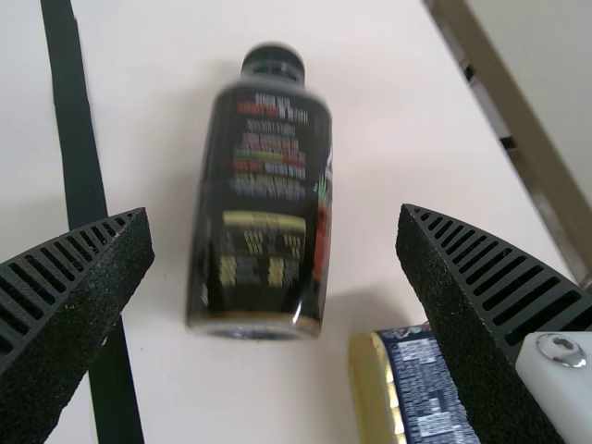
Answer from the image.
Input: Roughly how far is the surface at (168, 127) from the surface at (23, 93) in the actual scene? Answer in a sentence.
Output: The straight-line distance between the surface at (168, 127) and the surface at (23, 93) is 0.085 m.
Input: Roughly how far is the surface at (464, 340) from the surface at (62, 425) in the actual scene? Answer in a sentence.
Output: The straight-line distance between the surface at (464, 340) and the surface at (62, 425) is 0.181 m.
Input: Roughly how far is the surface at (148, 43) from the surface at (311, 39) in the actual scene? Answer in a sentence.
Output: The straight-line distance between the surface at (148, 43) and the surface at (311, 39) is 0.125 m.
